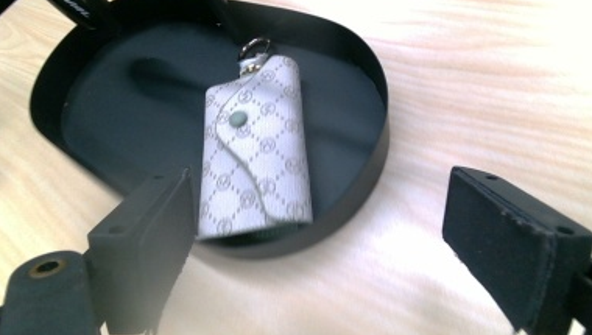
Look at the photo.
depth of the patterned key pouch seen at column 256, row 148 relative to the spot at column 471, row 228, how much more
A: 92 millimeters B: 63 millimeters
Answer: A
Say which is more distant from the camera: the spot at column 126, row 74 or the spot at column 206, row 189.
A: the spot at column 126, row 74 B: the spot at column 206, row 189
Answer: A
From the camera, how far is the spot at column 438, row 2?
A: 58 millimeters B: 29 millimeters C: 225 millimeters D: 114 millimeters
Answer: C
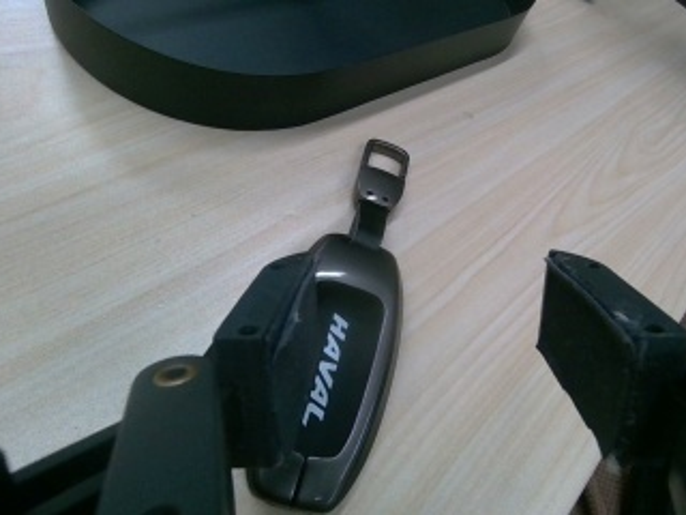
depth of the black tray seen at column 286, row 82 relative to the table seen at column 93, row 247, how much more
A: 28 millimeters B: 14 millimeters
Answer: A
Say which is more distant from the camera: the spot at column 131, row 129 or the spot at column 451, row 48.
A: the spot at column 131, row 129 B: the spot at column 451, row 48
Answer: B
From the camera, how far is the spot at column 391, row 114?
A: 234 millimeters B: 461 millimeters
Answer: A
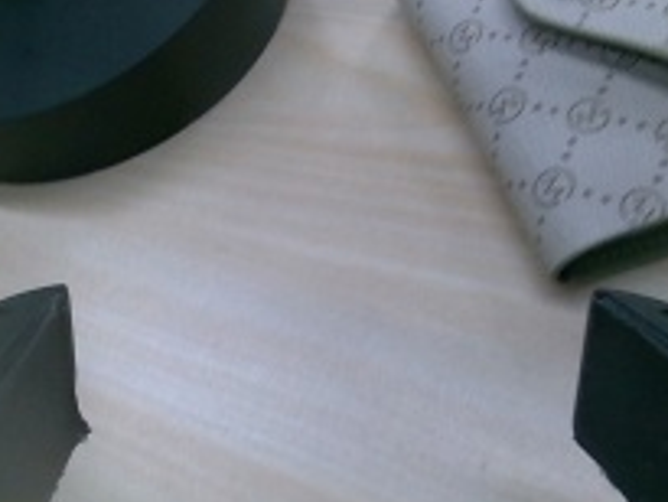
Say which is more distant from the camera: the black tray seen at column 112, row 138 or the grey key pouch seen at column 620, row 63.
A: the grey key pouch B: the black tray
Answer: B
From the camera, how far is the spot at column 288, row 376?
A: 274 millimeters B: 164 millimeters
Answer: B
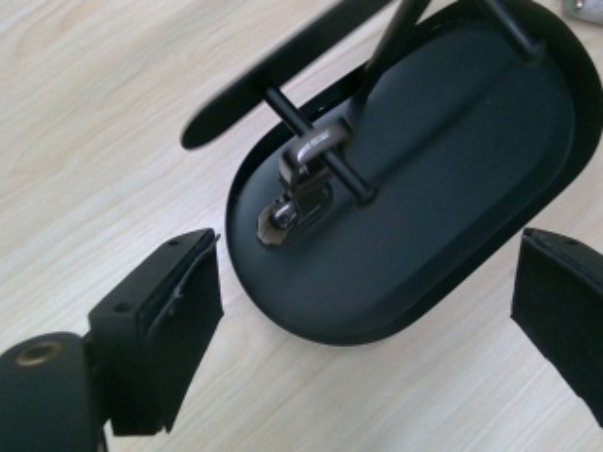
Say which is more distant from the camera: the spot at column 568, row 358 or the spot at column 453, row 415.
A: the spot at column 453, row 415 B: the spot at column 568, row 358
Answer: A
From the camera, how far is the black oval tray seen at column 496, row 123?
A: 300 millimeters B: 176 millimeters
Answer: A
